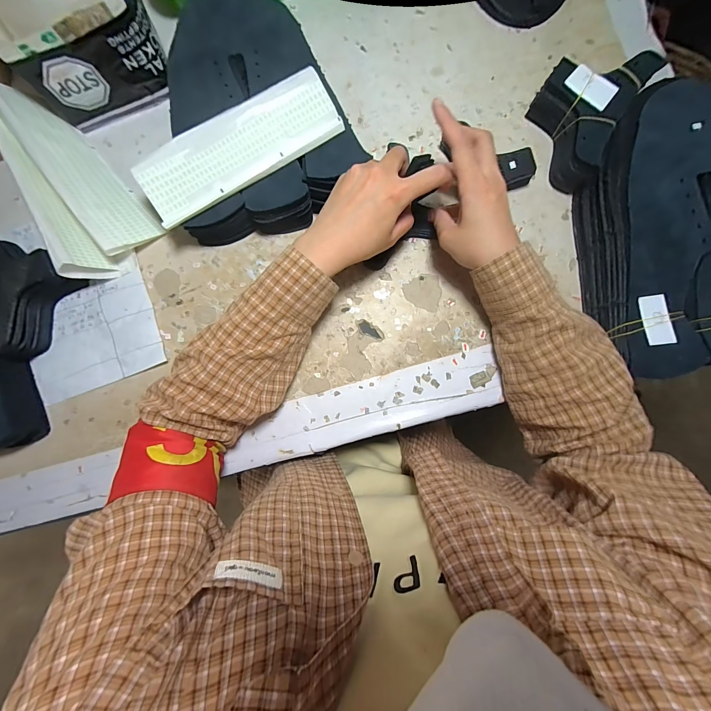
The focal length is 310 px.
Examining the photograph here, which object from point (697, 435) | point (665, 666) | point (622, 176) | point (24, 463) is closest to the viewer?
point (665, 666)

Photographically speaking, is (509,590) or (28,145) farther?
(28,145)

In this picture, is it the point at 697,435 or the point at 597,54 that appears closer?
the point at 597,54

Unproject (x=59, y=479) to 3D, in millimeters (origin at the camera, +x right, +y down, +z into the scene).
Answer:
(-325, 136, 346)

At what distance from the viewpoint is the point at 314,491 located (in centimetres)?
26.9

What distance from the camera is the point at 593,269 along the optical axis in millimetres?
334

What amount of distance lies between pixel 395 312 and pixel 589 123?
268 mm

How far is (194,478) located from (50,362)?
253 mm

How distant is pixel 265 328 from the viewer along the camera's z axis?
276 millimetres

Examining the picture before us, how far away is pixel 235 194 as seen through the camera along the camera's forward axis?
31.6 cm

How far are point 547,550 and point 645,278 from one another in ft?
0.867

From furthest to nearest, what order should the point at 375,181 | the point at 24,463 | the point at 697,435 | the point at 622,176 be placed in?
1. the point at 697,435
2. the point at 24,463
3. the point at 622,176
4. the point at 375,181

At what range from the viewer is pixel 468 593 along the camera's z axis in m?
0.176

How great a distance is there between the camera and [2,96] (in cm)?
31.4

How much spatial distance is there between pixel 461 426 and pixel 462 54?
1109mm

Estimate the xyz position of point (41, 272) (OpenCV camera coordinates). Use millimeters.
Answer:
(-318, -84, 319)

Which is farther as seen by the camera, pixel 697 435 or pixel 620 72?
pixel 697 435

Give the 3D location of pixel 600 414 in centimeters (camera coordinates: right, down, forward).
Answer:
(21.9, 5.3, 28.1)

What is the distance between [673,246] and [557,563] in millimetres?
310

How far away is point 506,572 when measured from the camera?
18.7cm

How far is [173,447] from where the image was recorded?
0.267 m

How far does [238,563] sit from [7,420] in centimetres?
31.4

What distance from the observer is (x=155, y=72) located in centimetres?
34.9
